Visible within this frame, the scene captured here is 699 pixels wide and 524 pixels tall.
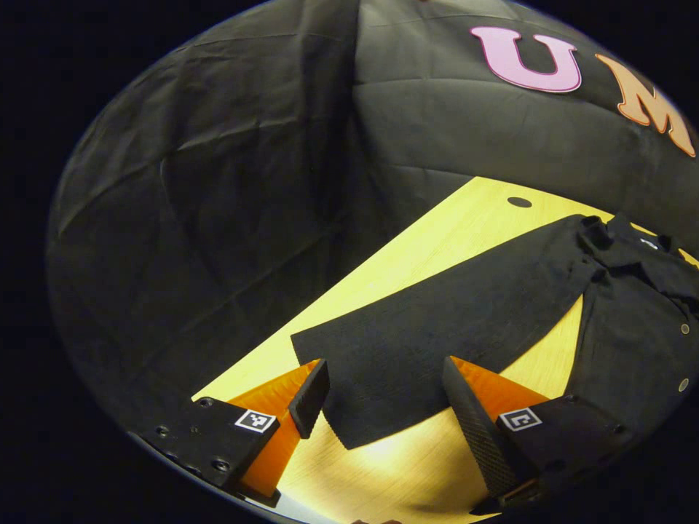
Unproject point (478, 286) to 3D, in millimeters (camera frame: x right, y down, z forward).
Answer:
(129, 28, 205)

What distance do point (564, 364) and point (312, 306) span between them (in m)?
0.246

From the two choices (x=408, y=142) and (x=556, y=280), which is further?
(x=408, y=142)

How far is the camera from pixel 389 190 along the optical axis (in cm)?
77.4

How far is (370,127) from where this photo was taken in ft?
2.141

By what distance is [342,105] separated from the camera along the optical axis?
59.0 centimetres

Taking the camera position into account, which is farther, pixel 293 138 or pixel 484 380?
pixel 293 138

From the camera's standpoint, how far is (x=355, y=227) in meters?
0.788

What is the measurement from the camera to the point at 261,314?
0.547 m

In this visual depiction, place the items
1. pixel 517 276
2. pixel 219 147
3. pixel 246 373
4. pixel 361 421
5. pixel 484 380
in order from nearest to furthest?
pixel 484 380 → pixel 361 421 → pixel 246 373 → pixel 517 276 → pixel 219 147

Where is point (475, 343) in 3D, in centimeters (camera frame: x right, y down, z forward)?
(9.9, 7.5, 15.5)

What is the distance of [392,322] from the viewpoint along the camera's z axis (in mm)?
192

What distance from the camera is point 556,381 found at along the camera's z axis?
9.9cm

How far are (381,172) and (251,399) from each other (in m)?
0.801

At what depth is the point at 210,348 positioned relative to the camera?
43.6cm

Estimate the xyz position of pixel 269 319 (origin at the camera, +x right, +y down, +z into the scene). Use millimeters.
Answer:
(-216, 168, 571)

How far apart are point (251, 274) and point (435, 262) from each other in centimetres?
42.0

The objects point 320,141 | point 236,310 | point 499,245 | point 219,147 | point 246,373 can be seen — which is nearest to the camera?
point 246,373

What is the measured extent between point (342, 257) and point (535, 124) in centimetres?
75.1

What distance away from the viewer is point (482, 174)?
53.5 centimetres

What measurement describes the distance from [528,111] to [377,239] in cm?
74.1

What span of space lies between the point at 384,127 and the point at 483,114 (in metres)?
0.318

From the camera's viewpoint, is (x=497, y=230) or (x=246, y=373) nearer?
(x=246, y=373)
